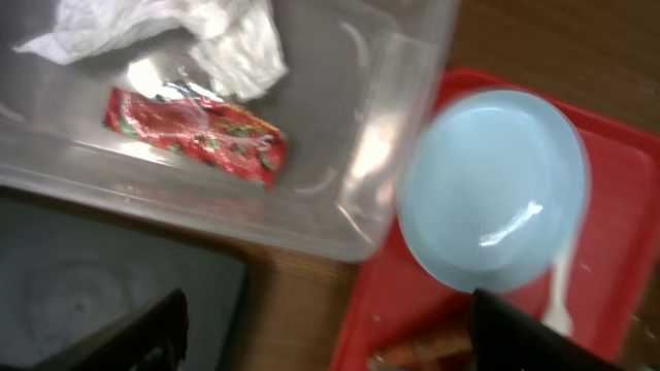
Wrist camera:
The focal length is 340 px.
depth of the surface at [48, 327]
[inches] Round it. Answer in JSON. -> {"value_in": 11}
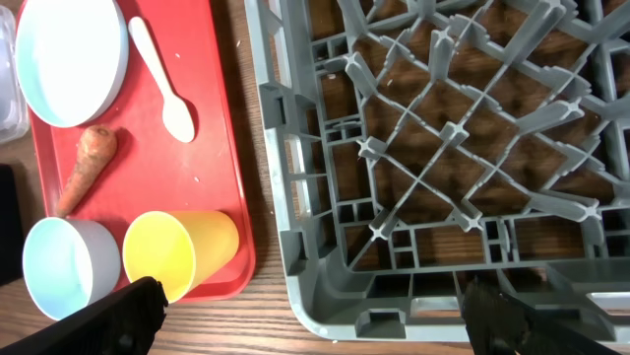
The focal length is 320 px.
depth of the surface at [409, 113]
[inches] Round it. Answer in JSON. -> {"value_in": 10}
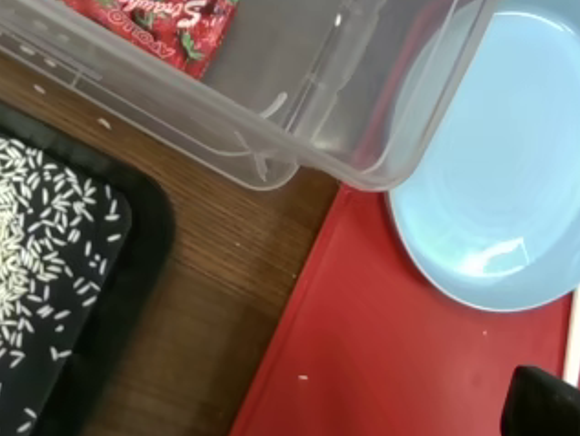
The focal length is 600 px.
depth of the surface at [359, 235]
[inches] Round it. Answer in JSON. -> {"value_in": 13}
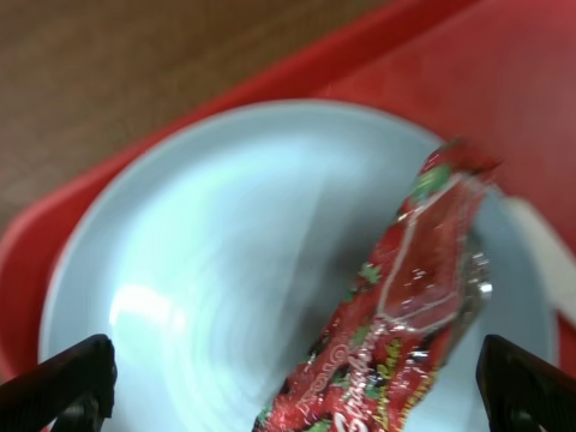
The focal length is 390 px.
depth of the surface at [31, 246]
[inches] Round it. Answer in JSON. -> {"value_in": 6}
